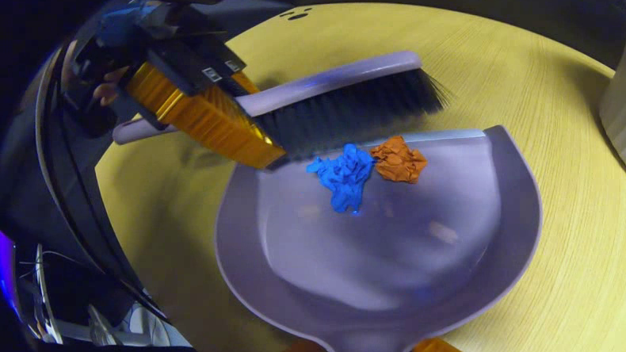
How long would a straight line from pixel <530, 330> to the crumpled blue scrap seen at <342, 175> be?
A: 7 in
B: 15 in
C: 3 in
A: 7 in
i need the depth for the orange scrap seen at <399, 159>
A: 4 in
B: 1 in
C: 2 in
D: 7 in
D: 7 in
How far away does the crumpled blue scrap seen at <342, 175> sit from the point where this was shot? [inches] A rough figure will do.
7 in
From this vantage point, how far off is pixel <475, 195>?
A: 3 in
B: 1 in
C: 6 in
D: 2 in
C: 6 in
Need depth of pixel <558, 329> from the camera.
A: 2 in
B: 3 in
B: 3 in
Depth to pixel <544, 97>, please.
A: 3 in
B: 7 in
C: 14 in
B: 7 in
